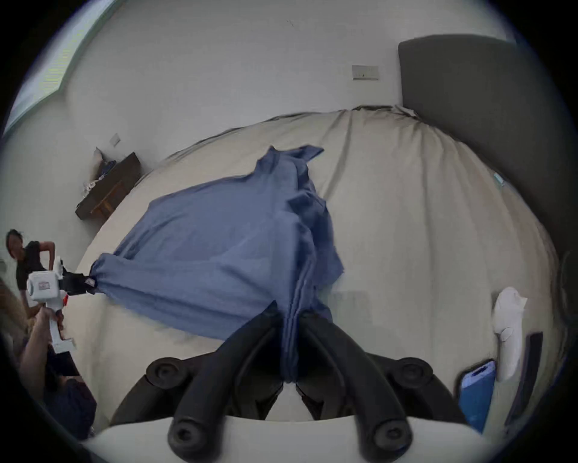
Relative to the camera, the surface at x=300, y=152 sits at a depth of 0.46 meters.
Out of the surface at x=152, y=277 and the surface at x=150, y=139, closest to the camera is the surface at x=152, y=277.
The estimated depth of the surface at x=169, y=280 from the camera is 0.25 meters.
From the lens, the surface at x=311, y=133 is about 0.61 meters away.
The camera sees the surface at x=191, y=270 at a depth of 0.25 meters.
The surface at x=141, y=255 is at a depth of 0.33 meters.
